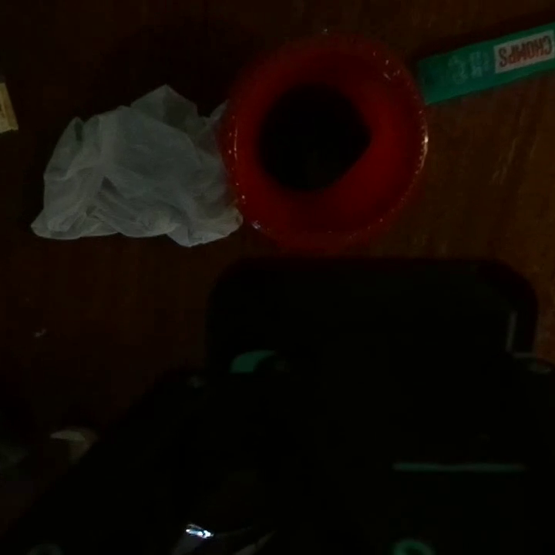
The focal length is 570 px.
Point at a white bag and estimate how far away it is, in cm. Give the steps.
Pixel: (136, 182)
Endpoints: (135, 237), (143, 97)
Size in the image = √((143 - 135)² + (237 - 97)²) = 140 px
Actual size ≈ 10.5 cm
Depth = focal length · actual size / size in the image = 570 · 10.5 / 140 = 42.8 cm
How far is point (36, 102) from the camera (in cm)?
40.9
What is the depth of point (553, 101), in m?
0.45
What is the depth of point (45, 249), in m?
0.45
